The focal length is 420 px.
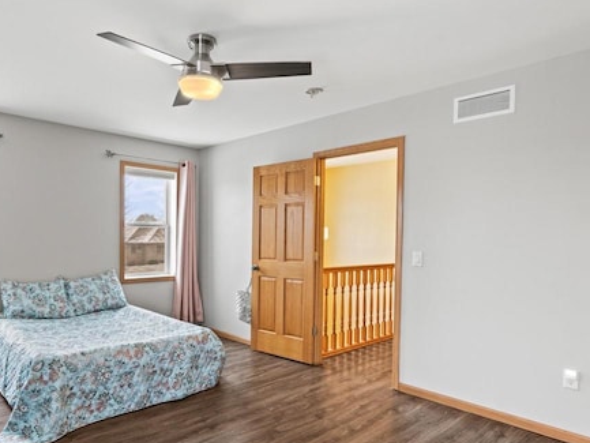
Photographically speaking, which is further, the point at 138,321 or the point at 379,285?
the point at 379,285

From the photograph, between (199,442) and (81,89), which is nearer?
(199,442)

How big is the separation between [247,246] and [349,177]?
7.18ft

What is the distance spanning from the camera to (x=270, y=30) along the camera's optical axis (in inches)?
100

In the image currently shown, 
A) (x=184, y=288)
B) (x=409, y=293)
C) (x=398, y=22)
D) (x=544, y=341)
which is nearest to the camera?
(x=398, y=22)

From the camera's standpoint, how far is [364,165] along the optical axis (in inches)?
252

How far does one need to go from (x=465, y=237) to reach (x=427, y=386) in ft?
4.17

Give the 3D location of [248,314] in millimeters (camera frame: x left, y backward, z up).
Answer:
(575, -4972, -1125)

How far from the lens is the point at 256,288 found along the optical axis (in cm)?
485

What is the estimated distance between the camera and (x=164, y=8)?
2.26m

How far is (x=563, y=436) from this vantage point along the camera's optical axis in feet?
9.64

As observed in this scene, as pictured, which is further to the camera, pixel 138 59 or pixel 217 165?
pixel 217 165

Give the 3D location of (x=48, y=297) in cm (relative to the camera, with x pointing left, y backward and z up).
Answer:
(249, -391, -77)

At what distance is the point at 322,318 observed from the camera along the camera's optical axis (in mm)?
4475

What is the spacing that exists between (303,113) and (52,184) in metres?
2.78

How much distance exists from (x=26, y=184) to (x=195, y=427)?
3.08m

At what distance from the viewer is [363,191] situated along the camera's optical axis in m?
6.43

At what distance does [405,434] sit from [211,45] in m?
2.84

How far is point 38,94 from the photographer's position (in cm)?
345

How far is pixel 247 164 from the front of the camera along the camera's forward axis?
16.9ft

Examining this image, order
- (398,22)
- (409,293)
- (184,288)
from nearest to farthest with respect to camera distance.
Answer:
1. (398,22)
2. (409,293)
3. (184,288)

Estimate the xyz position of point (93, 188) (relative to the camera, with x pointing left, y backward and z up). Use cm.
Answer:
(234, -461, 38)

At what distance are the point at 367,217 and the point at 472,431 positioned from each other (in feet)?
12.2
